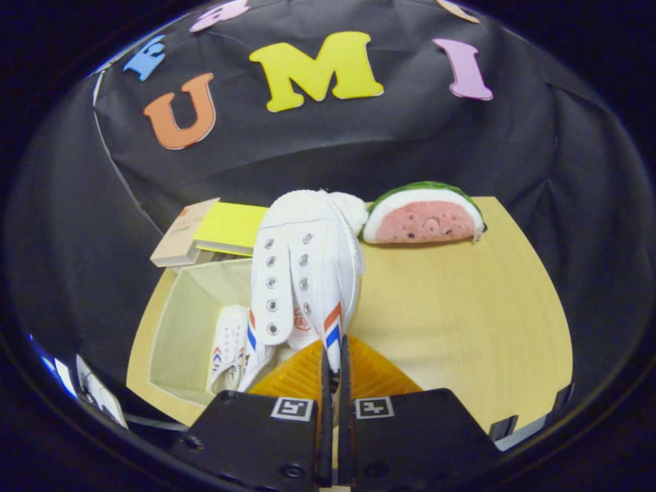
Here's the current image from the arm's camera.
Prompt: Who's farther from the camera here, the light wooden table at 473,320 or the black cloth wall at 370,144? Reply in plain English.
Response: The black cloth wall lies farther out.

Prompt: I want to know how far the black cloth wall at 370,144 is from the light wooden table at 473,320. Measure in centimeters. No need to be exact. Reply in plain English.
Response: I'd say 61 cm.

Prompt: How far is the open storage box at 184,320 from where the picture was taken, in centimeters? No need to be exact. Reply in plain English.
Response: 34 cm.

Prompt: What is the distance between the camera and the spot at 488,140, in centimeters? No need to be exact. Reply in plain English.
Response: It's 52 cm away.

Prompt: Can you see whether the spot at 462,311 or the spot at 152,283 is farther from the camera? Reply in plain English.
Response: The spot at 152,283 is the more distant one.

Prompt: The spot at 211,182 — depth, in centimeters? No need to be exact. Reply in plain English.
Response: Approximately 69 cm.

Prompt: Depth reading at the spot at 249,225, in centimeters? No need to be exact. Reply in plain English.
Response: About 55 cm from the camera.

